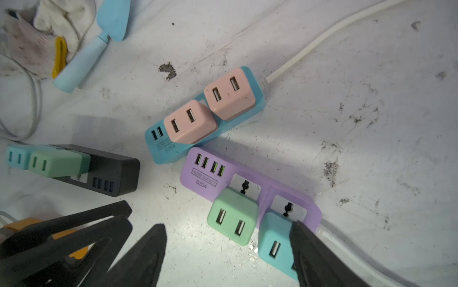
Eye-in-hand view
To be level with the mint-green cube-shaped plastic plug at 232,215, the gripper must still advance 3 centimetres.
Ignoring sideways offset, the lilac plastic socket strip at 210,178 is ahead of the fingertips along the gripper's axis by 9 centimetres.
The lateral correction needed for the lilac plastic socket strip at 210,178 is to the left.
